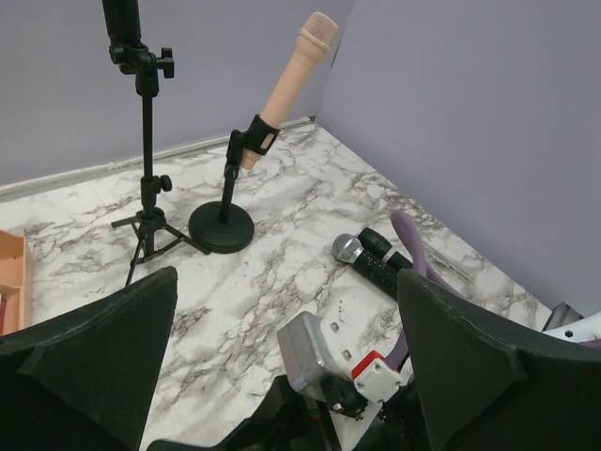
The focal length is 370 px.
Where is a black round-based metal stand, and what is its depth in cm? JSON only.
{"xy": [228, 237], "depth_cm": 61.3}
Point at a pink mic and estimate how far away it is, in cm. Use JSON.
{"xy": [317, 33], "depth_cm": 47.3}
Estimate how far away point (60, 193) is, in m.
0.600
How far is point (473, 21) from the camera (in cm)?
68.5
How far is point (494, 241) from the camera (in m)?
0.802
